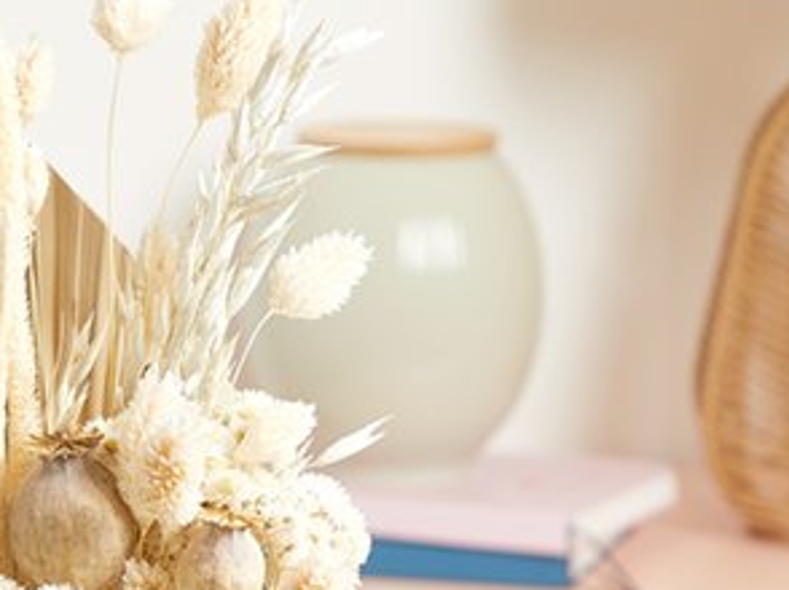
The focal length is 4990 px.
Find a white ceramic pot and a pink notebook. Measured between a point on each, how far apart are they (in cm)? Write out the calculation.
White ceramic pot: at (417, 293), depth ≈ 307.1 cm
Pink notebook: at (519, 505), depth ≈ 304.8 cm
Difference in the image plane ≈ 14.5 cm
Depth difference = 307.1 − 304.8 = 2.3 cm
Straight-line distance = √(difference in the image plane² + depth difference²) = √(14.5² + 2.3²) = 14.7 cm
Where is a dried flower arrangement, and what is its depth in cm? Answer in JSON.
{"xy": [71, 529], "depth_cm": 138.7}
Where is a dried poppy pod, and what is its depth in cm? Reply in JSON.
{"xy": [68, 524], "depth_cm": 138.7}
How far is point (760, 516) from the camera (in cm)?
319.7
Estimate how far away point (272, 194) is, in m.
1.421
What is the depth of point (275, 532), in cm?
139.4
